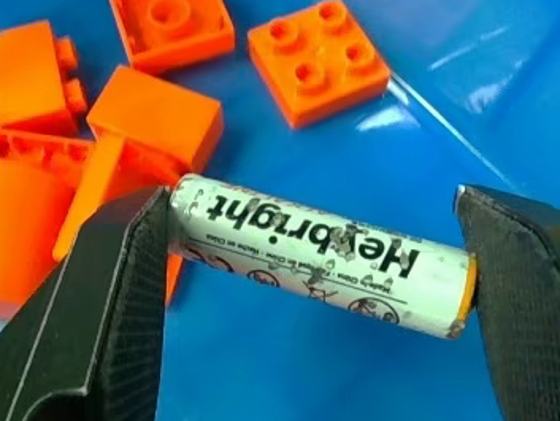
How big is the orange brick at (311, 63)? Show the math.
Real span ≈ 3.1 cm
Edge pixels: (265, 83), (368, 40)
Apparent span = √((368 − 265)² + (83 − 40)²) = 112 px
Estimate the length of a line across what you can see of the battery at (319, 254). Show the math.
Real span ≈ 1.3 cm
Edge pixels: (308, 296), (331, 215)
Apparent span = √((331 − 308)² + (296 − 215)²) = 84 px
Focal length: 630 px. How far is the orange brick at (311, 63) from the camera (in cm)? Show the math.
Distance = focal length × real span ÷ apparent span = 630 × 3.1 ÷ 112 = 17.4 cm
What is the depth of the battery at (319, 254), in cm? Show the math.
Distance = focal length × real span ÷ apparent span = 630 × 1.3 ÷ 84 = 9.8 cm
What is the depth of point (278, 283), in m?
0.102
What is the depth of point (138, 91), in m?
0.166
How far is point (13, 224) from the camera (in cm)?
13.7
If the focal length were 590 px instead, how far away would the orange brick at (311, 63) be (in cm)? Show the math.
Distance = focal length × real span ÷ apparent span = 590 × 3.1 ÷ 112 = 16.3 cm
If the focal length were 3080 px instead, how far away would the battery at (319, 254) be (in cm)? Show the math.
Distance = focal length × real span ÷ apparent span = 3080 × 1.3 ÷ 84 = 47.7 cm
